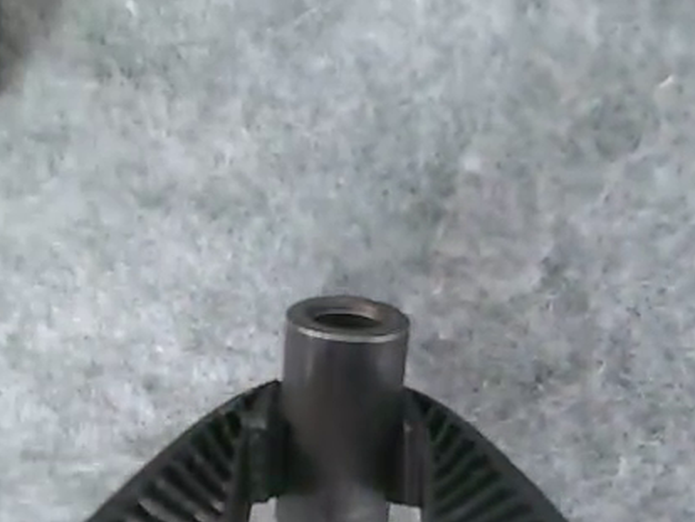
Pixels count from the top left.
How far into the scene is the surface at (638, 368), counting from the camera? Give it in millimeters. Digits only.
136
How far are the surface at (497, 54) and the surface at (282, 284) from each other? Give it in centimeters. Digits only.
5.5
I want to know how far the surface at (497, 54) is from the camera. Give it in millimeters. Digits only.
131
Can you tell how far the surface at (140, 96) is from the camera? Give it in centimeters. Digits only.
13.5
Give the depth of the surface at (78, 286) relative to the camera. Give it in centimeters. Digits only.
13.9
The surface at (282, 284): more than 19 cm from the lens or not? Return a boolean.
false
